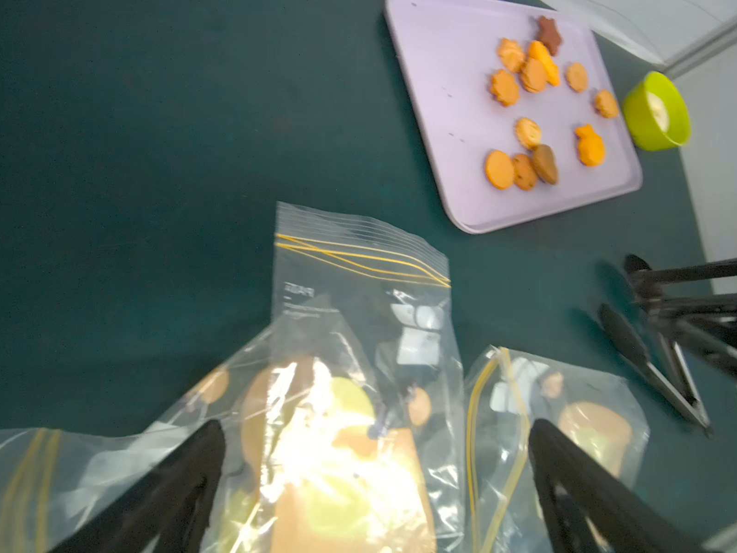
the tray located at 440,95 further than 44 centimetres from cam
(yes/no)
No.
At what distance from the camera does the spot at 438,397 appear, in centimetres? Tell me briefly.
Roughly 27.4 centimetres.
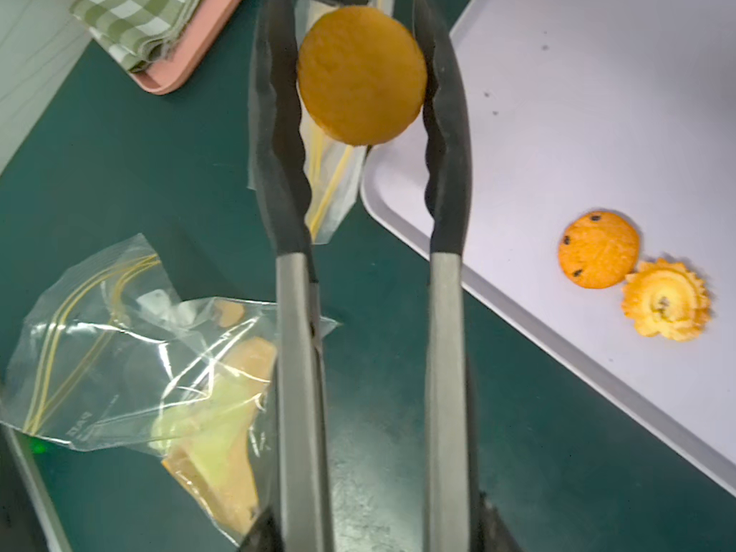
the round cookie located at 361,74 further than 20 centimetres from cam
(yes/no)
No.
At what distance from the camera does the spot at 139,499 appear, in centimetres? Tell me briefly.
Roughly 37.9 centimetres.
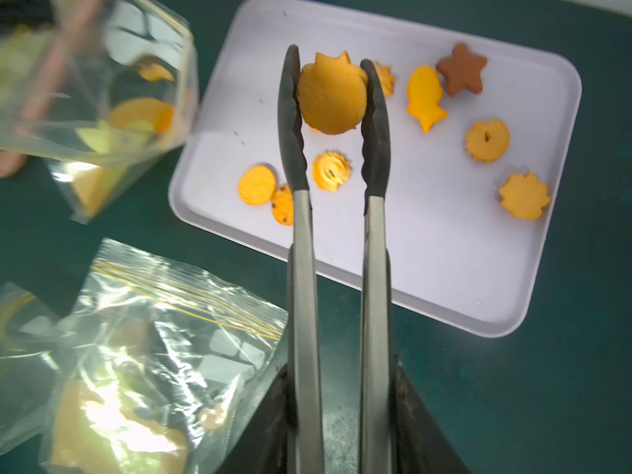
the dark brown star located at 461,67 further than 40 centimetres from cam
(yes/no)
No.
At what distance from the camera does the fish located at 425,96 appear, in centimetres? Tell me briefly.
Roughly 26.0 centimetres.
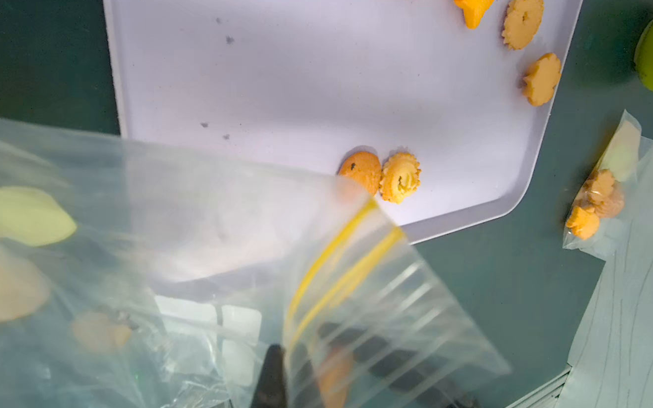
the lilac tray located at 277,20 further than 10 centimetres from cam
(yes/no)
Yes.
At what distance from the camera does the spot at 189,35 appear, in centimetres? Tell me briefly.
Roughly 15.9 centimetres.
